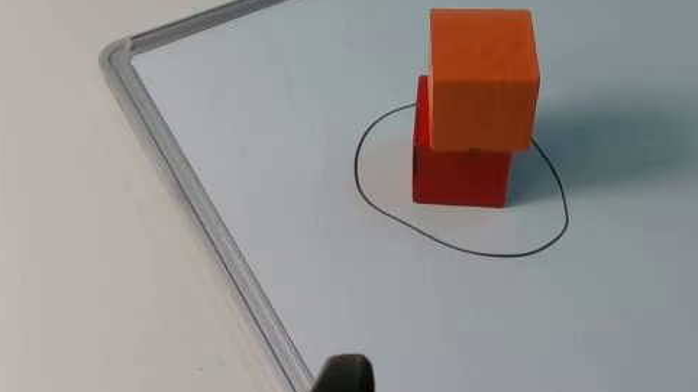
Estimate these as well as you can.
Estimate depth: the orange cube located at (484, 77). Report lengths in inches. 15.7 in
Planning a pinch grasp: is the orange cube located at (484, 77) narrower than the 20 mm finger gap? No
